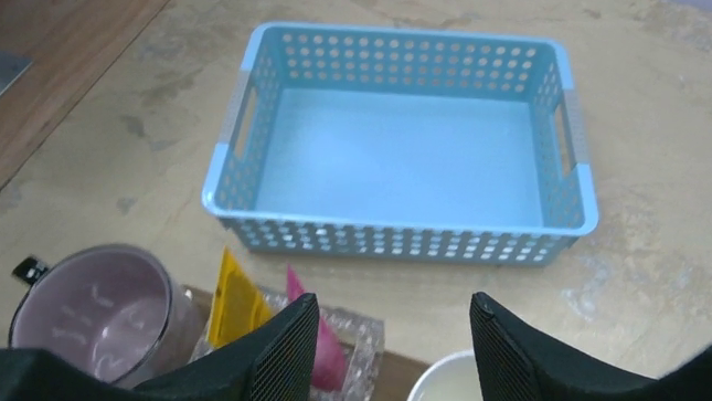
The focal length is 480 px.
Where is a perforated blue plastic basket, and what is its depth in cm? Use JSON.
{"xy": [402, 152], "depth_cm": 48.0}
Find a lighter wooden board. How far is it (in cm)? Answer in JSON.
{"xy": [61, 11], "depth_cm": 56.3}
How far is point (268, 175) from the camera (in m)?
0.462
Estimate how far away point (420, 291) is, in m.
0.407
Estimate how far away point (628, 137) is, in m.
0.505
